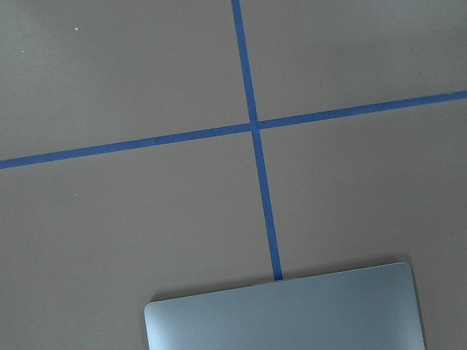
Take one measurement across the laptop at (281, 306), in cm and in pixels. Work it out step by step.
Real size ≈ 30.9 cm
Opposite edges: (146, 306), (417, 306)
Size in pixels = 417 - 146 = 271 px
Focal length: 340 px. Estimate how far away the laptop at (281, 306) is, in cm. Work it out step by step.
Distance = focal length × real size / size in pixels = 340 × 30.9 / 271 = 38.8 cm
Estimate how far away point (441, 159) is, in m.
0.401
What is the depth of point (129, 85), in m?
0.411
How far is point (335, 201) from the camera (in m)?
0.401
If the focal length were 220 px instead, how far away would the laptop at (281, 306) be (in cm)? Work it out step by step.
Distance = focal length × real size / size in pixels = 220 × 30.9 / 271 = 25.1 cm
